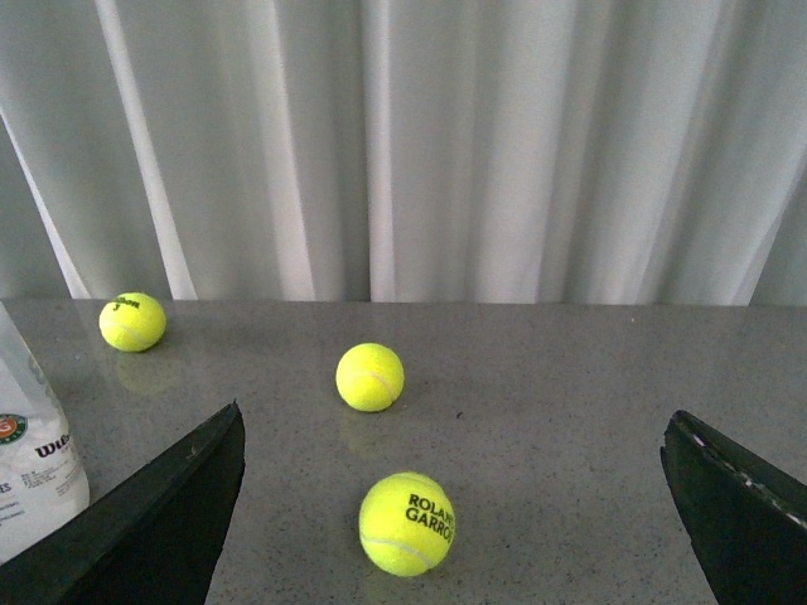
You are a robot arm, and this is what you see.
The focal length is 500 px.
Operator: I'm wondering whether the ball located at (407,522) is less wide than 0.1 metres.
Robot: yes
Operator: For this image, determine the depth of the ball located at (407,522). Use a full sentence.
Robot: Measured from the camera, the ball located at (407,522) is 0.33 metres away.
